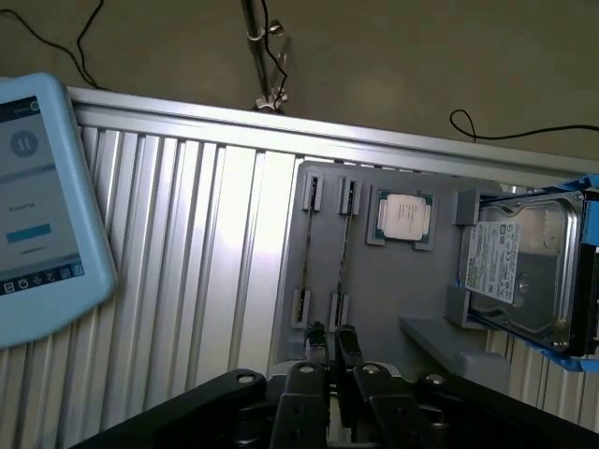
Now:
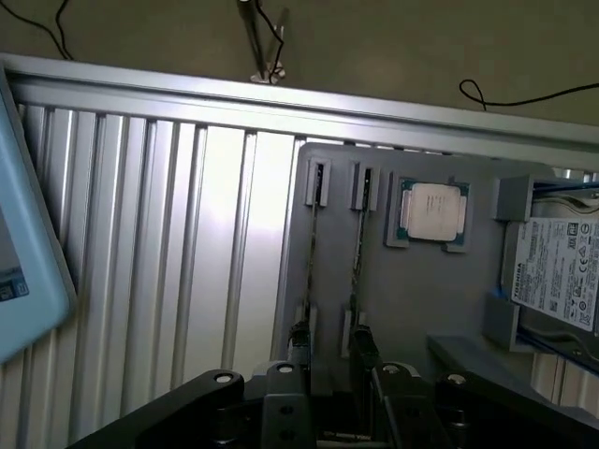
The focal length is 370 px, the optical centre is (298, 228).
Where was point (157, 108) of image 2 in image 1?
[187, 130]
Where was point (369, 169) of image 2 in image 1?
[353, 182]
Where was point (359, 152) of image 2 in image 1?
[346, 169]
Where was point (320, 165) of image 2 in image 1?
[315, 178]
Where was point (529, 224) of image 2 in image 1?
[477, 227]
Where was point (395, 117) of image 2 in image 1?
[375, 142]
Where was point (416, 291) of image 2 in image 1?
[390, 281]
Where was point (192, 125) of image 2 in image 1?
[214, 145]
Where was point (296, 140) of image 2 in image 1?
[296, 158]
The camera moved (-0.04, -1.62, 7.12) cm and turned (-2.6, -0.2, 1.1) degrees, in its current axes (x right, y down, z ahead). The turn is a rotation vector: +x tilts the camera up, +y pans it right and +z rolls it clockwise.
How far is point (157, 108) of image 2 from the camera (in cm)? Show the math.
In image 1: (187, 130)
Lens distortion: small
Without the rotation = (187, 130) rotated by (2.6, 0.2, -1.1) degrees = (185, 114)
Parallax in x = 185 - 157 = 28 px
Pixels from centre = 185 - 298 = -113 px
Depth = (focal length * move right - pixels from centre * move ahead) / parallax = (370 * (-0.04) - (-113) * 7.12) / 28 = (-14.8 - (-804.56)) / 28 = 789.76 / 28 = 28.2 cm
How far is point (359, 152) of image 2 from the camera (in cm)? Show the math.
In image 1: (346, 169)
Lens distortion: small
Without the rotation = (346, 169) rotated by (2.6, 0.2, -1.1) degrees = (346, 151)
Parallax in x = 346 - 359 = -13 px
Pixels from centre = 346 - 298 = 48 px
Depth = (focal length * move right - pixels from centre * move ahead) / parallax = (370 * (-0.04) - 48 * 7.12) / (-13) = (-14.8 - 341.76) / (-13) = -356.56 / (-13) = 27.4 cm
